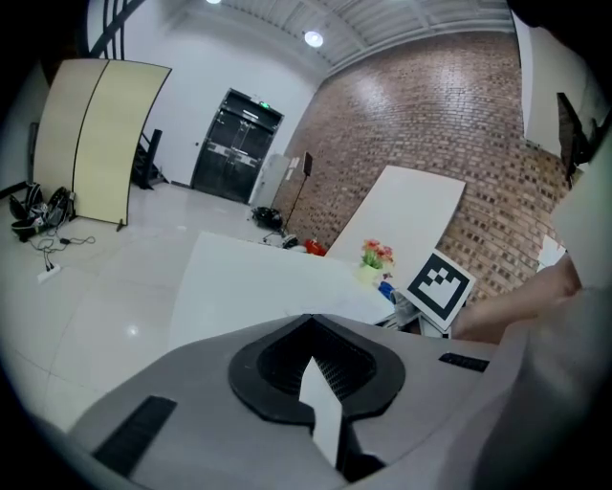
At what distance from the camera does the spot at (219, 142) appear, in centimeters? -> 339.0 cm from the camera.
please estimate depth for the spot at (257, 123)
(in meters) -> The camera is 3.610 m from the spot at (257, 123).
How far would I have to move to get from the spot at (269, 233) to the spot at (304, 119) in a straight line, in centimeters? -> Around 389.2 cm, point to point.
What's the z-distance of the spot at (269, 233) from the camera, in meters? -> Around 3.090 m.
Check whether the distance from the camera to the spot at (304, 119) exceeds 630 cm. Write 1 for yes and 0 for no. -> 0
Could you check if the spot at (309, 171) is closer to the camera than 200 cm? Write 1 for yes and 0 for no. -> 0
